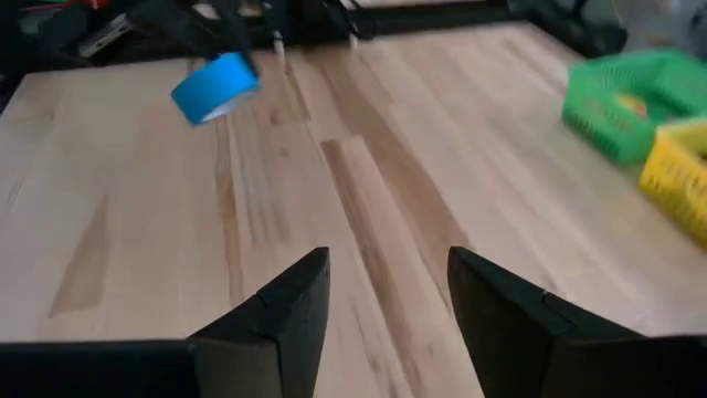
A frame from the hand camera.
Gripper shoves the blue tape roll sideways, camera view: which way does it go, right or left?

Left

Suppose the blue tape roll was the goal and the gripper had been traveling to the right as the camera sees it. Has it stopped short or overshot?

Overshot

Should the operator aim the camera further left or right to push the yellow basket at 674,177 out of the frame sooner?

Left

